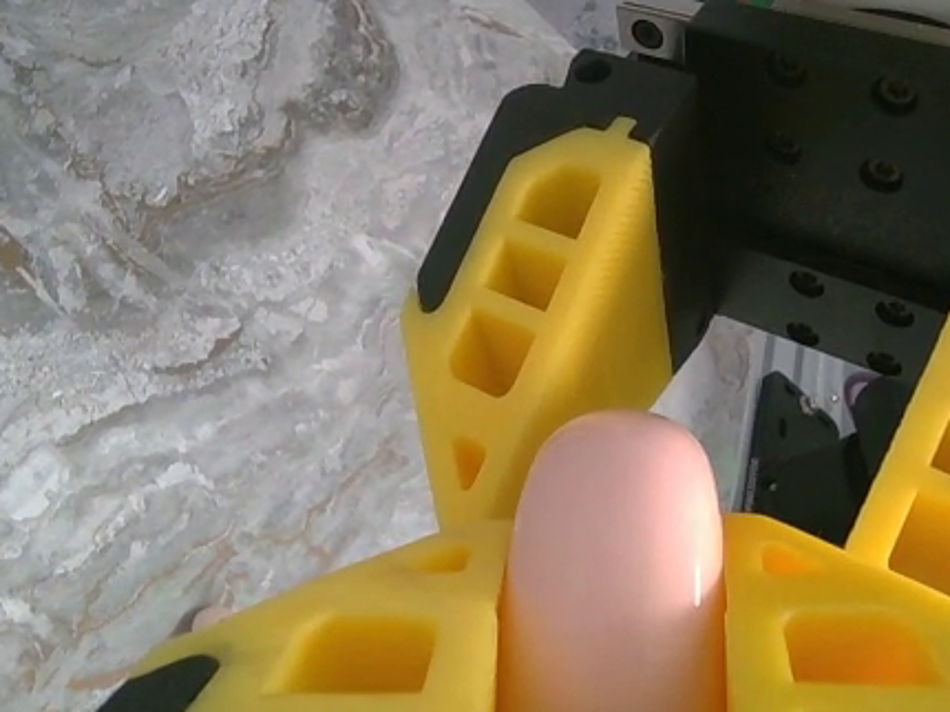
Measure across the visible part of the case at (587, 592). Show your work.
Actual size ≈ 1.8 cm
Edges: (504, 592), (723, 592)
Size in pixels = 723 − 504 = 219 px
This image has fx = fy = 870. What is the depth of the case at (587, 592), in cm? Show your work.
Distance from the camera = focal length × actual size ÷ size in pixels = 870 × 1.8 ÷ 219 = 7.2 cm
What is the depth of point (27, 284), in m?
0.299
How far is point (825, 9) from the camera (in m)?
0.138
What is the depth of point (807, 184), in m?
0.141
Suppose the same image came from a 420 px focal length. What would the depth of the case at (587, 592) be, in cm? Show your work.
Distance from the camera = focal length × actual size ÷ size in pixels = 420 × 1.8 ÷ 219 = 3.5 cm
